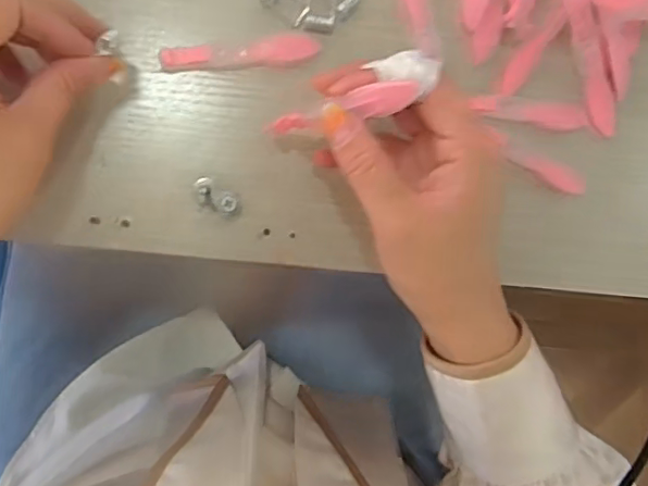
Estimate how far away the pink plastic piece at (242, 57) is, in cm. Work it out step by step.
Edges: (160, 65), (320, 45)
Actual size ≈ 8.0 cm
Size in the image = √((320 - 160)² + (65 - 45)²) = 161 px
Focal length ≈ 620 px
Depth = focal length · actual size / size in the image = 620 · 8.0 / 161 = 30.8 cm
